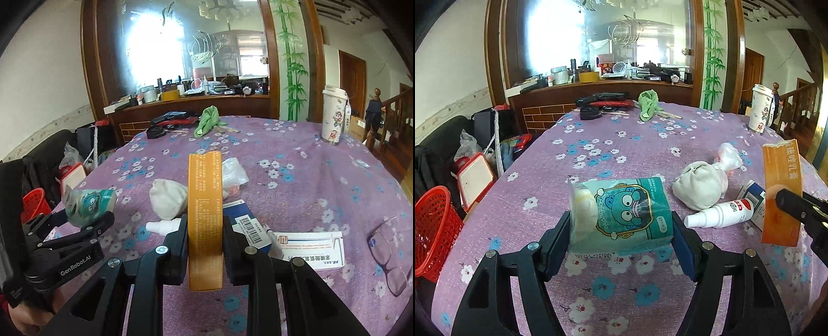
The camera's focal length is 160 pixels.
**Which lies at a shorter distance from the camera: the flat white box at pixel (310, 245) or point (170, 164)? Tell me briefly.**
Closer: the flat white box at pixel (310, 245)

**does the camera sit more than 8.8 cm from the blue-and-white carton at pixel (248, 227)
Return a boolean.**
true

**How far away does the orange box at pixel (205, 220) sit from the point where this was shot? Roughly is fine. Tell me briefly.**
10 cm.

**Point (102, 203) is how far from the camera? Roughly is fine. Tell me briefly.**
Looks like 17 cm.

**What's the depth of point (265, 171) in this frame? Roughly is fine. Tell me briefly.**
About 30 cm.

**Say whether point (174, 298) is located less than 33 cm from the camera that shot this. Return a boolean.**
true

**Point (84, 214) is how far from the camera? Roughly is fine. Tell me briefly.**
Depth: 16 cm.

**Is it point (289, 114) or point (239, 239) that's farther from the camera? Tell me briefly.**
The more distant is point (289, 114).

